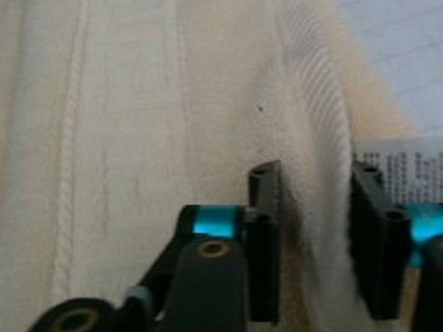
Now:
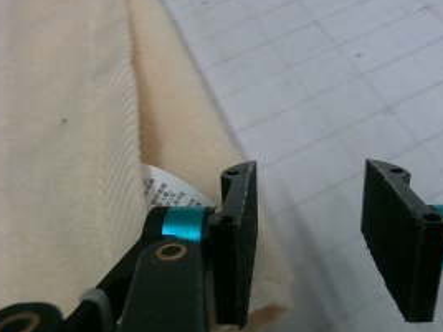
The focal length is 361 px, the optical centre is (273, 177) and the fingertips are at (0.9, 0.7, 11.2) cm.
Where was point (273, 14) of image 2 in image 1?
[433, 16]
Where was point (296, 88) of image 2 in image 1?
out of view
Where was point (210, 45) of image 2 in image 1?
[368, 40]
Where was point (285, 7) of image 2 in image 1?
out of view
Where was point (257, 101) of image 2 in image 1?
[426, 106]
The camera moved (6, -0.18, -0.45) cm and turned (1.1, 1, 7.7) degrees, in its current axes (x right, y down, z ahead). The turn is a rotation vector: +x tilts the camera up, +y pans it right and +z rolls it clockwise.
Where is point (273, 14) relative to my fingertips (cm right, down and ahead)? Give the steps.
Match in image 1: (433, 16)
Lens distortion: small
Corrected for the turn = (433, 16) rotated by (-1.1, -1, -7.7) degrees = (402, 6)
Disparity in x = 402 - 273 = 129 px
Pixels from centre = 402 - 273 = 129 px
Depth = (focal length × move right - pixels from centre × move ahead) / disparity = (361 × 6 - 129 × (-0.45)) / 129 = (2166 - (-58.05)) / 129 = 2224.05 / 129 = 17.2 cm
Right of the camera = (x - centre x) × depth / focal length = (273 - 273) × 17.2 / 361 = 0.0 cm
Down from the camera = (y - centre y) × depth / focal length = (14 - 177) × 17.2 / 361 = -7.8 cm
From the fingertips = (right, down, depth) - fingertips = (0.0, -7.8, 17.2) - (0.9, 0.7, 11.2) = (-0.9, -8.5, 6.0) cm
Between the fingers? no
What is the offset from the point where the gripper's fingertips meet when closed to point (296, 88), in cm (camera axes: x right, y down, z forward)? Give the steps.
Match in image 1: out of view, so can't triangulate
Depth by eye ≈ 14.8 cm
Right of the camera = (x - centre x) × depth / focal length = (296 - 273) × 14.8 / 361 = 0.9 cm
Down from the camera = (y - centre y) × depth / focal length = (88 - 177) × 14.8 / 361 = -3.6 cm
From the fingertips = (right, down, depth) - fingertips = (0.9, -3.6, 14.8) - (0.9, 0.7, 11.2) = (0.0, -4.3, 3.6) cm
Between the fingers? no
